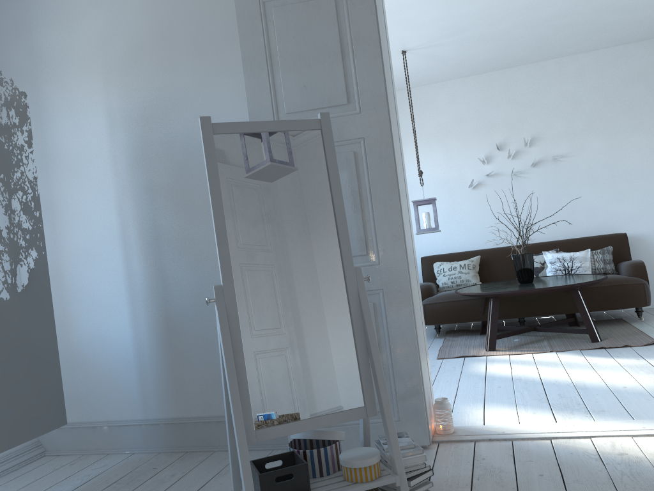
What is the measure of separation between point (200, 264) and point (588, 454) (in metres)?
2.05

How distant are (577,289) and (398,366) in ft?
8.83

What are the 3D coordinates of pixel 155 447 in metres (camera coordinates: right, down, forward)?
(-0.95, 1.06, 3.14)

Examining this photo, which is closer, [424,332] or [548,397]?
[424,332]

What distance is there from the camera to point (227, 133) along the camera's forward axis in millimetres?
2023

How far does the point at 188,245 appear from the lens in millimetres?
3064

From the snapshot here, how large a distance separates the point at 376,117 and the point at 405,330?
3.30ft

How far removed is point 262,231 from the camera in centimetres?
201

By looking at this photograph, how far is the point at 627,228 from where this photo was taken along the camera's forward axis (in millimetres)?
6050

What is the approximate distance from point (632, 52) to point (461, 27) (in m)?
2.29

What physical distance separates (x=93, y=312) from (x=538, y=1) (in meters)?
4.13

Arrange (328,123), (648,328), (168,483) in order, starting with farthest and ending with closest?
1. (648,328)
2. (168,483)
3. (328,123)

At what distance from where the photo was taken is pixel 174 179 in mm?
3075

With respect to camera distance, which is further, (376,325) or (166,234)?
(166,234)

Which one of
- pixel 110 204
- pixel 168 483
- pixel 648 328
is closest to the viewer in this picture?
pixel 168 483

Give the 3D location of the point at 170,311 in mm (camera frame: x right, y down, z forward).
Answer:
(-856, 305, 3106)

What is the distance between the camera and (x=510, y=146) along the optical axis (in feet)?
20.9

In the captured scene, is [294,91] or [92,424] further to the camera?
[92,424]

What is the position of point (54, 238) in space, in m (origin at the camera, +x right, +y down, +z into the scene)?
(-1.59, -0.10, 3.31)

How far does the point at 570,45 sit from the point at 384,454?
17.3 ft

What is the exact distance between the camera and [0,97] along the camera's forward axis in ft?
8.99

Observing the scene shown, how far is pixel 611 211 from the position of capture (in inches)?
240

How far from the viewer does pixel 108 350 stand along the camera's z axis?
3224 millimetres
